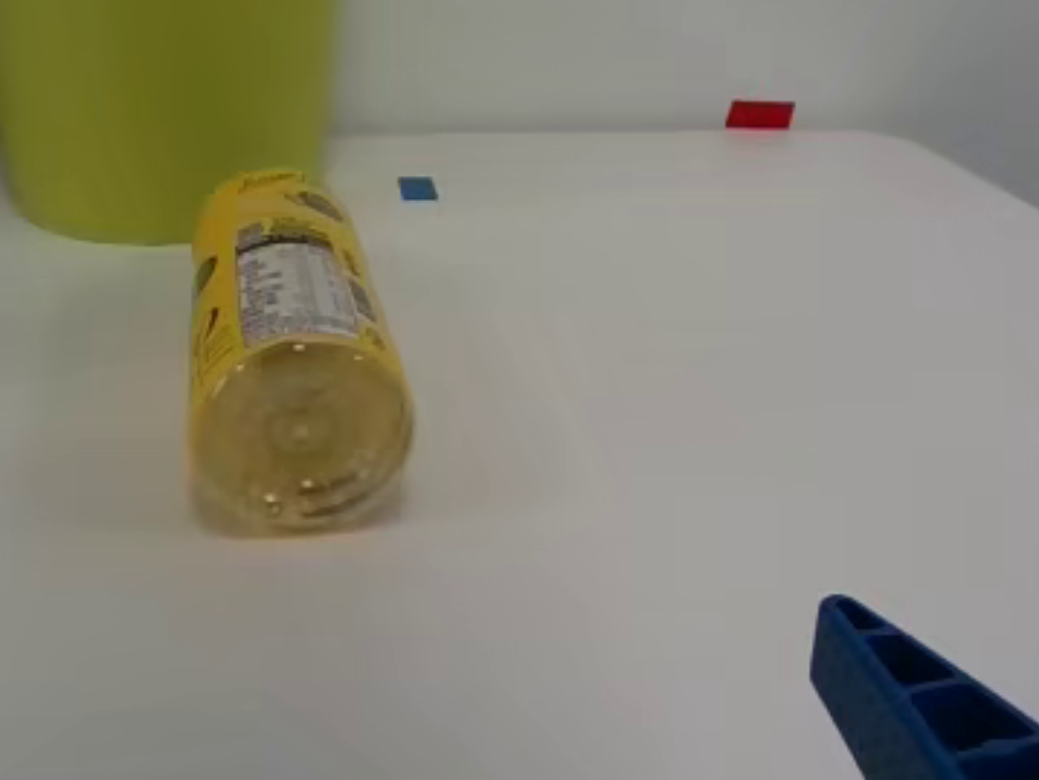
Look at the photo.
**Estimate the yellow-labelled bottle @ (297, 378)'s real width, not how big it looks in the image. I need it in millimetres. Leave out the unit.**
58

